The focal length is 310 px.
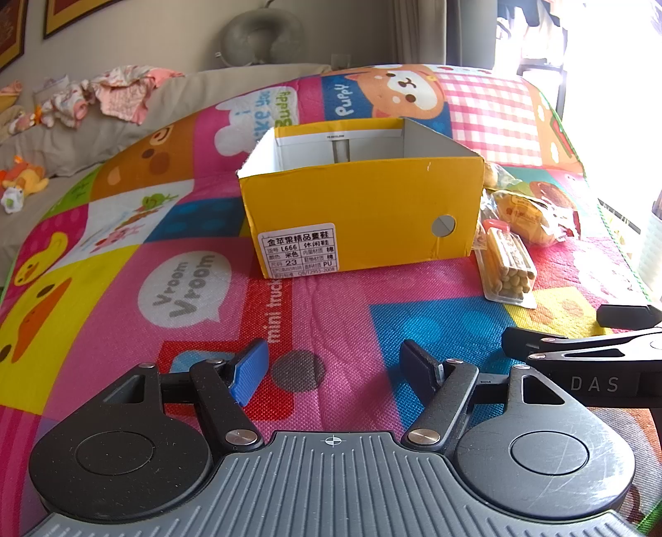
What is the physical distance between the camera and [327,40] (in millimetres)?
1007

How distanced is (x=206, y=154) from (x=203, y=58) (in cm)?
95.7

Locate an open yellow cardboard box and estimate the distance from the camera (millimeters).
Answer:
(364, 210), 192 millimeters

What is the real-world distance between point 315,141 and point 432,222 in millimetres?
202

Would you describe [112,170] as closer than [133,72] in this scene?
Yes

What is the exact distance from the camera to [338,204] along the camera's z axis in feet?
0.614

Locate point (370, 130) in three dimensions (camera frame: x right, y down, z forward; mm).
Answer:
(45, -167, 335)

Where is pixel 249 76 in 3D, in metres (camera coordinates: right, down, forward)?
(-0.289, -0.684, 0.900)

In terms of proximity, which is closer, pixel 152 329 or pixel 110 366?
pixel 110 366

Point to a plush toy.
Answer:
(25, 177)

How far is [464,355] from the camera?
0.168m

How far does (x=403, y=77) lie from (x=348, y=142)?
0.721 ft

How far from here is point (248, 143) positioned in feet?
1.361

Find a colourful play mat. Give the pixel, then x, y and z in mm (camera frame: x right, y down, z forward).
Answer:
(123,256), at (-194, -14, 242)

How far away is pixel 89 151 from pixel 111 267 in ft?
3.842

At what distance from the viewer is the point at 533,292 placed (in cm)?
21.4

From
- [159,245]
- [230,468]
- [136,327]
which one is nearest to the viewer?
[230,468]

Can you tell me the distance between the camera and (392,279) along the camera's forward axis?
22.6 centimetres

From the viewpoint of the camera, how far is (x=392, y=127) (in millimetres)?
333

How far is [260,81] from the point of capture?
2.972 feet
